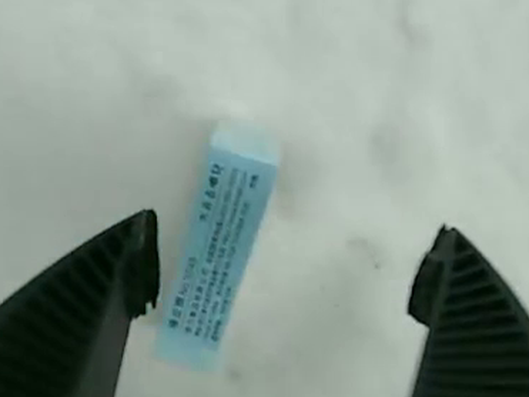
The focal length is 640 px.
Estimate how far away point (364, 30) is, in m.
0.15
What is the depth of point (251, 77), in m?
0.16
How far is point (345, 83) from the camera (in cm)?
15.5
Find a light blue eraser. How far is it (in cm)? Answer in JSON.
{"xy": [240, 172], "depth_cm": 14.3}
